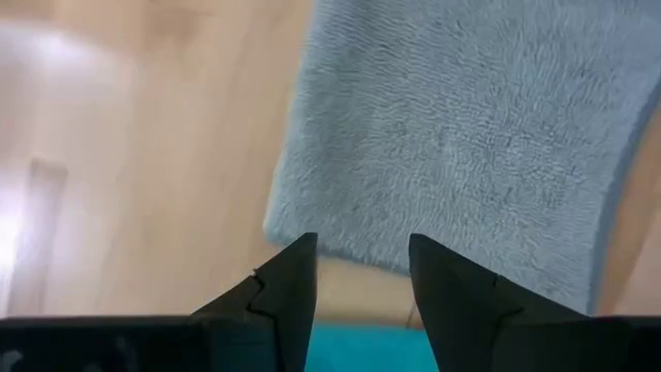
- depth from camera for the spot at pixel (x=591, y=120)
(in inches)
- It's about 5.8in away.
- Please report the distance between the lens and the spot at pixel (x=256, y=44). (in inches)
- Depth: 6.4in.
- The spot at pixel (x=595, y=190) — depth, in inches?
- 5.9in.
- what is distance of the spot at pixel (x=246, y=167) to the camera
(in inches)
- That's 6.6in.
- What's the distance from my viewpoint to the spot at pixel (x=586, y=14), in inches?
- About 5.6in.
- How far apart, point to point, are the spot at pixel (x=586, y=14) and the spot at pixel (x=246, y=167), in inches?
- ~6.6in
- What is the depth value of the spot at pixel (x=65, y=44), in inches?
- Roughly 6.9in from the viewpoint.
